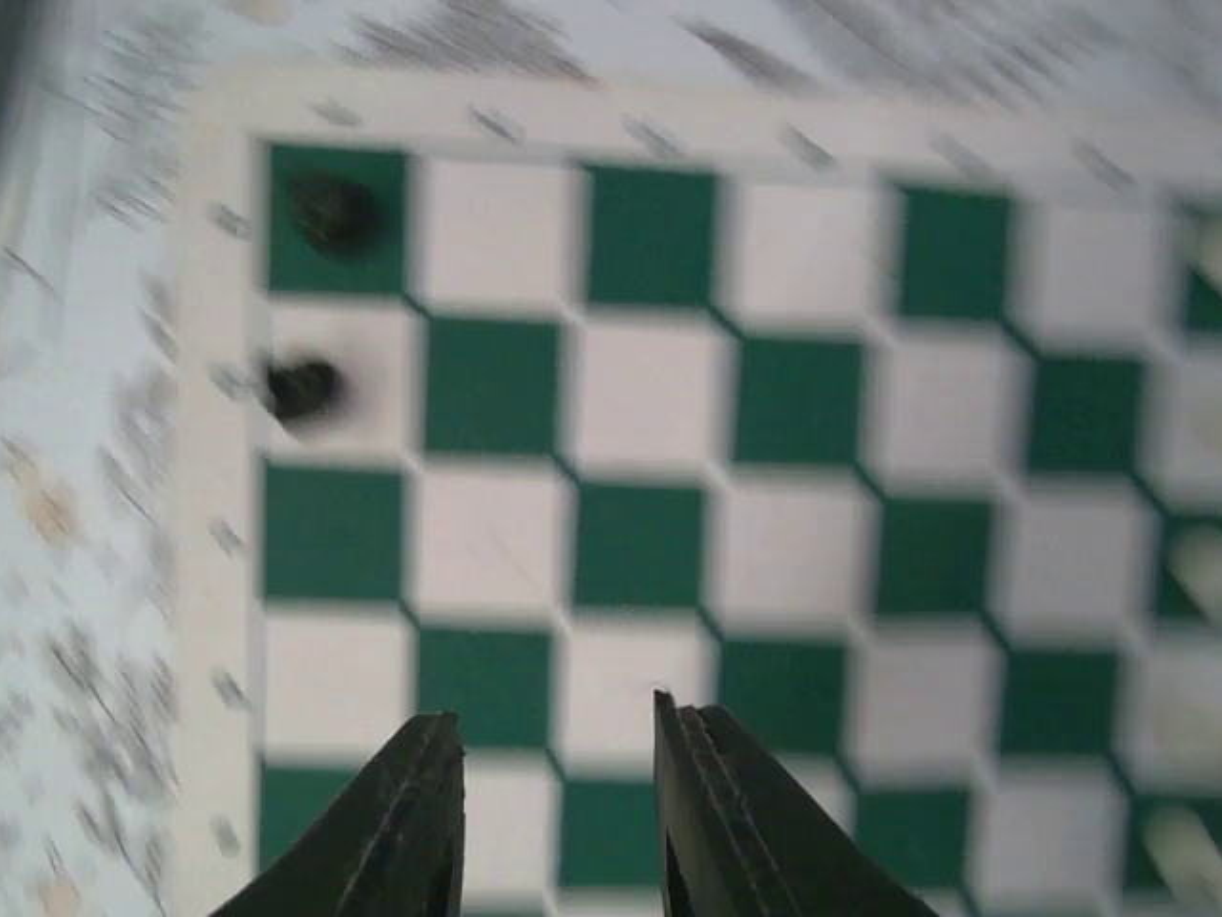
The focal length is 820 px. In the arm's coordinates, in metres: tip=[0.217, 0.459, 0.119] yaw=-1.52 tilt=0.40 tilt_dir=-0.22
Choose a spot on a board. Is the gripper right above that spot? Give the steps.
Board: at (846, 434)
Going straight down, the gripper lands at: (536, 579)
Gap right in the picture ≈ 0.077 m
Gap up in the picture ≈ 0.034 m
Picture right, in the arm's axes = (cos(yaw), sin(yaw)) = (cos(-1.52), sin(-1.52)) = (0.051, -0.999)
Picture up, in the arm's axes = (-sin(yaw), cos(yaw)) = (0.999, 0.051)
Move = gap right * picture right + gap up * picture up = 0.077 * (0.051, -0.999) + 0.034 * (0.999, 0.051) = (0.038, -0.075) m
Goal = tip + move = (0.217, 0.459) + (0.038, -0.075) = (0.255, 0.384) m
Distance to move = sqrt(0.038^2 + (-0.075)^2) = 0.084 m
Lined up (within 0.02 m)? 0.084 >= 0.02, so no
